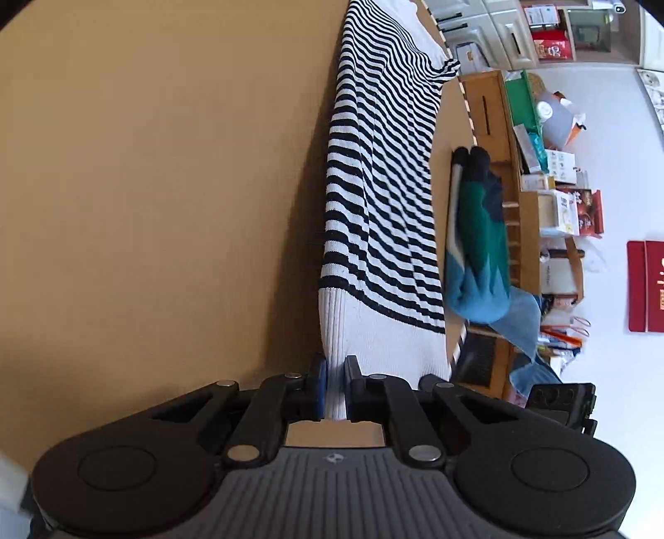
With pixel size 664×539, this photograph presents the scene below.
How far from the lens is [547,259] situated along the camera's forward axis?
0.813 m

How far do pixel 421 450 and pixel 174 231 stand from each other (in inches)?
5.75

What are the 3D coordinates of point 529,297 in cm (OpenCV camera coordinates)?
(51.4, 2.3, 70.5)

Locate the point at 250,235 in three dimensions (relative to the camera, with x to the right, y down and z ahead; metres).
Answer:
(-0.050, -0.032, 0.181)

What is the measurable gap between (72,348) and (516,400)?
99.5 cm

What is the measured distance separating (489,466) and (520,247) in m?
0.912

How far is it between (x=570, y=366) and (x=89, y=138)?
56.55 inches

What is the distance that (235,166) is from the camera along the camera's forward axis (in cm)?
16.8

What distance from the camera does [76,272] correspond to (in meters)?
0.107

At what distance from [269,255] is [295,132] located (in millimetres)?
91

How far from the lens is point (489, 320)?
0.533 meters

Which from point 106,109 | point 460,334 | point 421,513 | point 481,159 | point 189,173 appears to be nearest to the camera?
point 421,513

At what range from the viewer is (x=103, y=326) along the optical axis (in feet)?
0.395

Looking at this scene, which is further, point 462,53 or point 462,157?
point 462,53

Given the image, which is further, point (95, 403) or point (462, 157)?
point (462, 157)

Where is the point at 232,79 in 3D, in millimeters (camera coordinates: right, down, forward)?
(-63, -130, 155)

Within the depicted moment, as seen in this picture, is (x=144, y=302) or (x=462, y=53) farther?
(x=462, y=53)

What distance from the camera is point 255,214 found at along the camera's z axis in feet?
0.601

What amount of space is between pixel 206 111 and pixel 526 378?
35.33 inches

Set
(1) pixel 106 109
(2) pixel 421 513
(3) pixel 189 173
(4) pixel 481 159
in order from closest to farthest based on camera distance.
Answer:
(2) pixel 421 513, (1) pixel 106 109, (3) pixel 189 173, (4) pixel 481 159

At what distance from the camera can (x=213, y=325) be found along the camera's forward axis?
0.549ft

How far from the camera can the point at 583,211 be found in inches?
31.65

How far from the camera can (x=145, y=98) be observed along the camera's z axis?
0.117 metres
